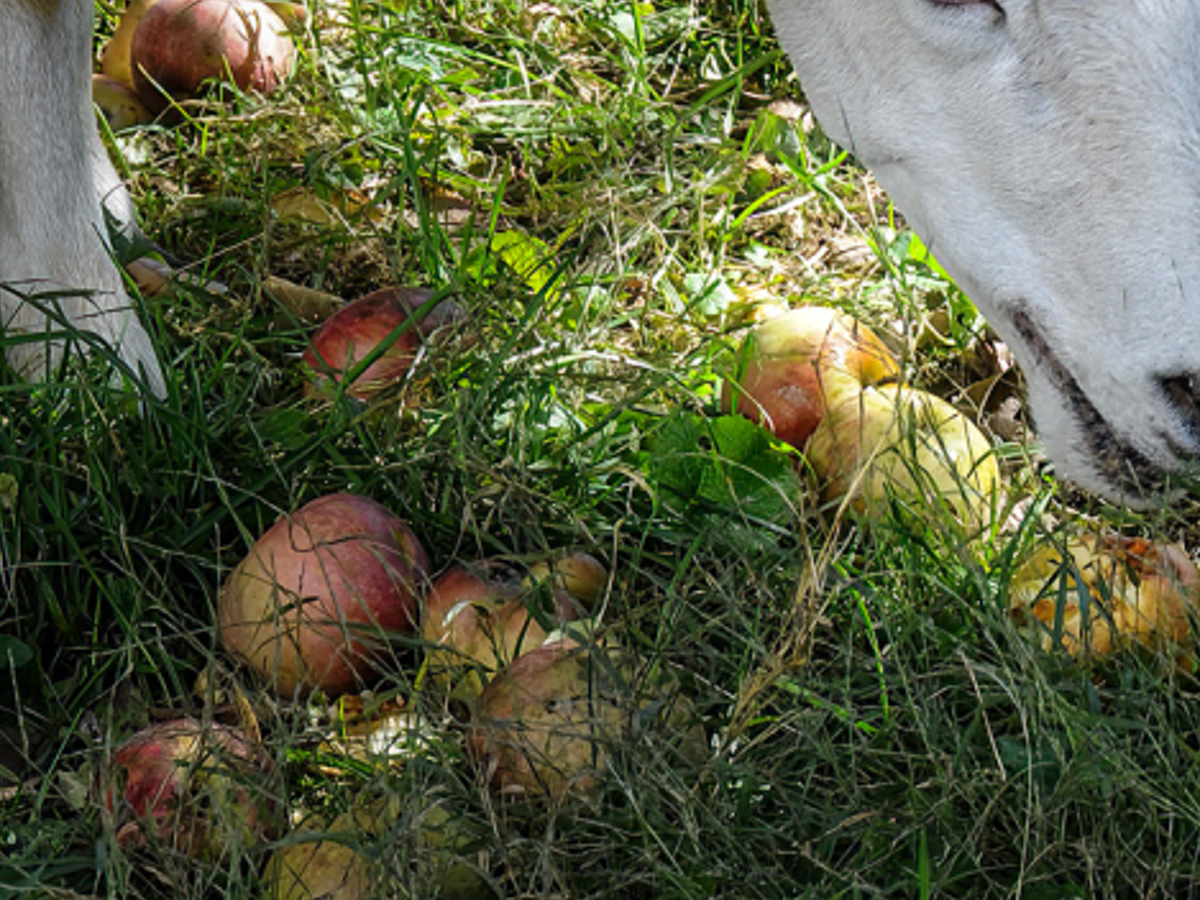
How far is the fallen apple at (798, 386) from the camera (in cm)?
336.9
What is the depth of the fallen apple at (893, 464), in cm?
318.8
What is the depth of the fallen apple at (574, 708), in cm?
256.4
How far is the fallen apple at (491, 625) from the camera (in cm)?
281.1
